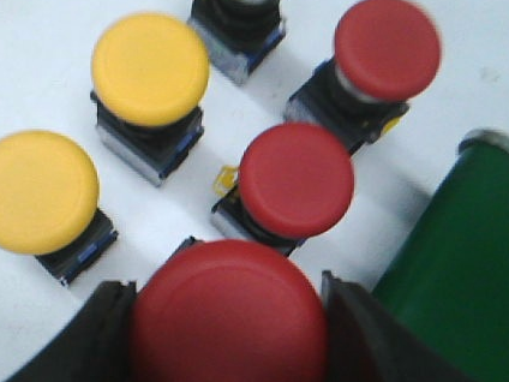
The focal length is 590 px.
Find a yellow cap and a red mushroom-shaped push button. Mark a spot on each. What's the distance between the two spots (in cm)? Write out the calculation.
Yellow cap: pixel (34, 187), depth ≈ 17.9 cm
Red mushroom-shaped push button: pixel (228, 326), depth ≈ 11.1 cm
Gap across the image ≈ 6.4 cm
Depth gap = 17.9 - 11.1 = 6.8 cm
Total distance = √(gap across the image² + depth gap²) = √(6.4² + 6.8²) = 9.3 cm
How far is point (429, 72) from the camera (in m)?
0.205
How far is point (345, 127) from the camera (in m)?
0.240
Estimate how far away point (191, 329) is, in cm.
11.0
